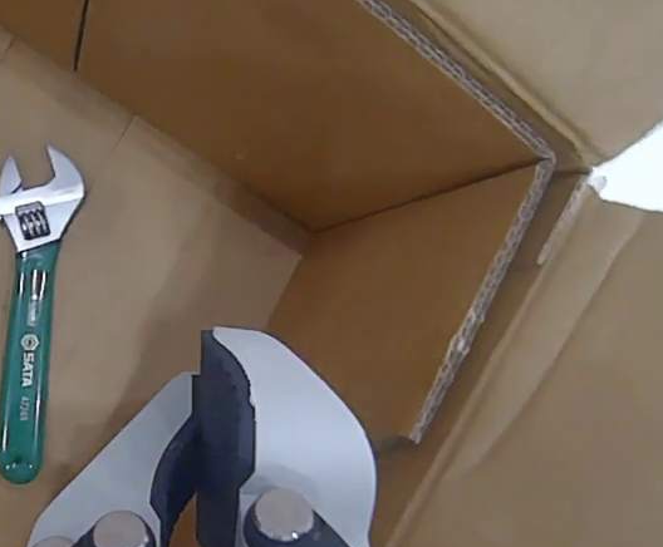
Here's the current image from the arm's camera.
What's the depth to the wrench located at 28,326, in mm?
=> approx. 257 mm
Tell me the distance from the viewpoint to point 133,325. [mm]
=> approx. 285 mm
Is point 312,181 farther from the camera than point 642,437, or is it the other way around?
=> point 312,181
Between point 185,75 and point 97,167, what's closest to the camera?
=> point 185,75
More than 80 mm between the camera and point 359,63? Reply YES or NO.
=> YES
From the camera, how far is point 352,255, in mm?
=> approx. 274 mm
If you stretched a string from point 352,255 straight to the wrench located at 28,326, how long would it be, in mm?
=> approx. 151 mm
How much distance lies between point 312,181 and point 133,325, point to point, in mm?
=> approx. 109 mm
